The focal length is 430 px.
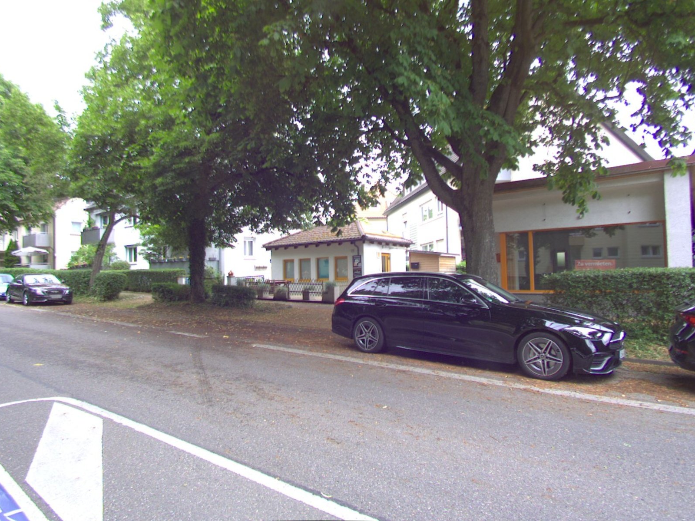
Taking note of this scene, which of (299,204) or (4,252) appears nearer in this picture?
(299,204)

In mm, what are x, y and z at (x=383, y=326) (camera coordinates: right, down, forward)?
(621, 1107, 7573)

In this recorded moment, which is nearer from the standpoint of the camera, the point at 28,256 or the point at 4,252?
the point at 28,256

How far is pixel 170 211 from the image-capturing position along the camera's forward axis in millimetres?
13209

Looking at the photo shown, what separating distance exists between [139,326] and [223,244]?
7.07m

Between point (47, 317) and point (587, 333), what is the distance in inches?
606

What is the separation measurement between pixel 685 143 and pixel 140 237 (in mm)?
27576

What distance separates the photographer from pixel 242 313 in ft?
46.1

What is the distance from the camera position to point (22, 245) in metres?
41.8

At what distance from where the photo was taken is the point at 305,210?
16.2m

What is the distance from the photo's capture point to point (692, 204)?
447 inches

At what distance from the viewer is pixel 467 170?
32.0 feet

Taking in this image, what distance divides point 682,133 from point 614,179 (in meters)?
4.78

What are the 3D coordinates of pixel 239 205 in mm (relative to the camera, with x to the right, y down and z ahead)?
(-4538, -2242, 17856)

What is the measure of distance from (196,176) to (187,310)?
5.94 m

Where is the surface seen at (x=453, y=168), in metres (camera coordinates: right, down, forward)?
(2.62, -2.22, 10.91)

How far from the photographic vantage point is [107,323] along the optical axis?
478 inches

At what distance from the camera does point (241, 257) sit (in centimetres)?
2700

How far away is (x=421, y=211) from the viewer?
31.3 meters

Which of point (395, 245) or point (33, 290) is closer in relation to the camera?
point (33, 290)

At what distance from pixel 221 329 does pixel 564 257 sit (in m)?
15.3

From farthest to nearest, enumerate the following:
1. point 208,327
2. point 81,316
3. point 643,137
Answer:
point 81,316, point 208,327, point 643,137

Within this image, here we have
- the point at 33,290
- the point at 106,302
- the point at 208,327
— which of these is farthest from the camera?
the point at 106,302
